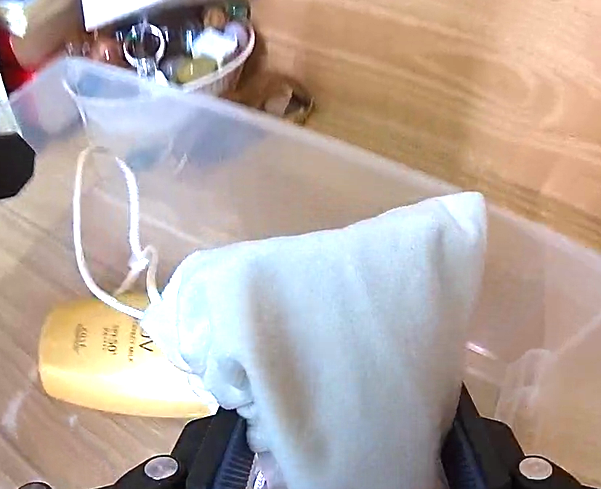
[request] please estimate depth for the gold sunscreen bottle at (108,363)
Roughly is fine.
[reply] 142 mm.
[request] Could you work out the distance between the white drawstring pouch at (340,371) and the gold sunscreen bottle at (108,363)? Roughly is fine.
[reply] 94 mm.
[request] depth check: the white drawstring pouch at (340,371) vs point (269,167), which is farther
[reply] Point (269,167).
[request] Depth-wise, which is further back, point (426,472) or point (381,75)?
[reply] Point (381,75).
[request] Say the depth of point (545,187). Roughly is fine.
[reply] 237 mm.
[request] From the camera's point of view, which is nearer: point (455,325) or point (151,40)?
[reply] Point (455,325).
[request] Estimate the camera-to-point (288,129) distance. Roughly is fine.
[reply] 147 mm.
